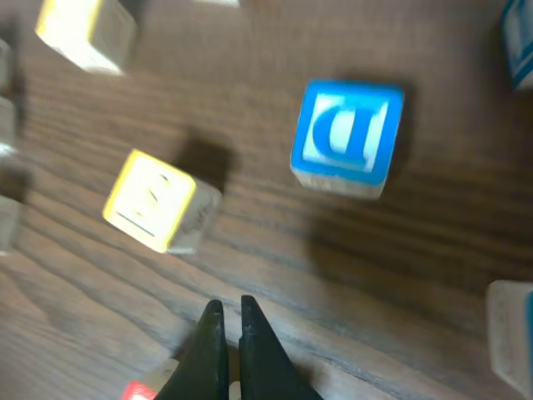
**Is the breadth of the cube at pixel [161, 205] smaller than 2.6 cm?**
Nope

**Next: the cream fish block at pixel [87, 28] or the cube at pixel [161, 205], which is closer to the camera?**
The cube

